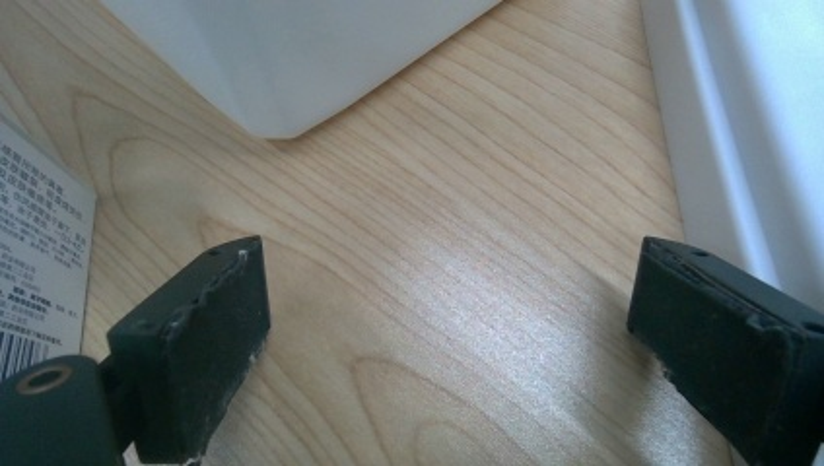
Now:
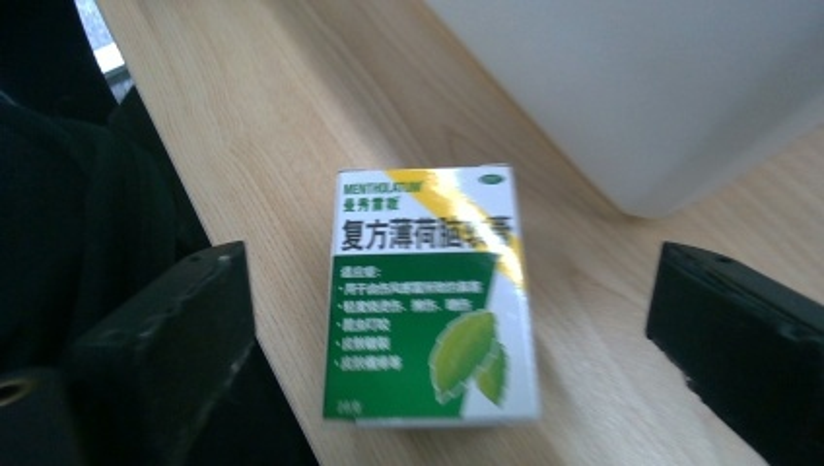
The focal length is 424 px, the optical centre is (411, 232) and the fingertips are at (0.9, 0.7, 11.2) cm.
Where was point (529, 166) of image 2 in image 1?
[167, 111]
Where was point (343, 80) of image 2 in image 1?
out of view
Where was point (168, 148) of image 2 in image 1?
out of view
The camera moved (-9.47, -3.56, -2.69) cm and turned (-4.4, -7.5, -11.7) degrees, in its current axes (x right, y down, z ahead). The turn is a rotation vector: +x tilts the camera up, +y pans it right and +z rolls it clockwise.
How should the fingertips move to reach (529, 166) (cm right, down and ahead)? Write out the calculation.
In image 1: (167, 111)
Lens distortion: small
With the camera's turn undone = (167, 111) rotated by (4.4, 7.5, 11.7) degrees = (261, 43)
Shift in x = 261 - 529 = -268 px
Pixels from centre = 261 - 411 = -150 px
Depth = (focal length × move right - pixels from centre × move ahead) / shift = (424 × (-9.47) - (-150) × (-2.69)) / (-268) = (-4015.28 - 403.5) / (-268) = -4418.78 / (-268) = 16.5 cm
Right of the camera = (x - centre x) × depth / focal length = (529 - 411) × 16.5 / 424 = 4.6 cm
Down from the camera = (y - centre y) × depth / focal length = (166 - 232) × 16.5 / 424 = -2.6 cm
Offset = (right, down, depth) - fingertips = (4.6, -2.6, 16.5) - (0.9, 0.7, 11.2) = (3.7, -3.3, 5.3) cm
Between the fingers? no
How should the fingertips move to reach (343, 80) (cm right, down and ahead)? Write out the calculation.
In image 1: out of view, so can't triangulate
Estimated depth ≈ 18.6 cm
Right of the camera = (x - centre x) × depth / focal length = (343 - 411) × 18.6 / 424 = -3.0 cm
Down from the camera = (y - centre y) × depth / focal length = (80 - 232) × 18.6 / 424 = -6.7 cm
Offset = (right, down, depth) - fingertips = (-3.0, -6.7, 18.6) - (0.9, 0.7, 11.2) = (-3.9, -7.4, 7.4) cm
Between the fingers? no
